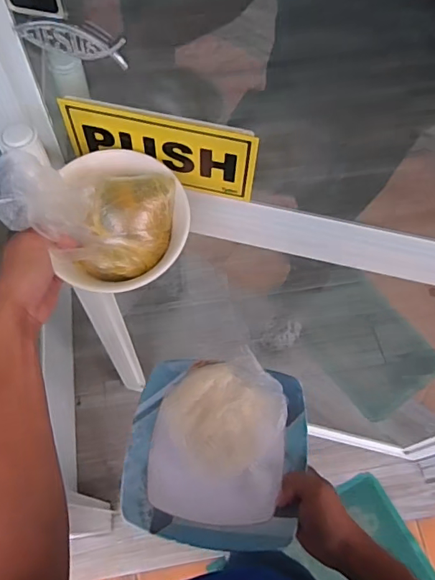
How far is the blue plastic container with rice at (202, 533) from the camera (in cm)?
55.9
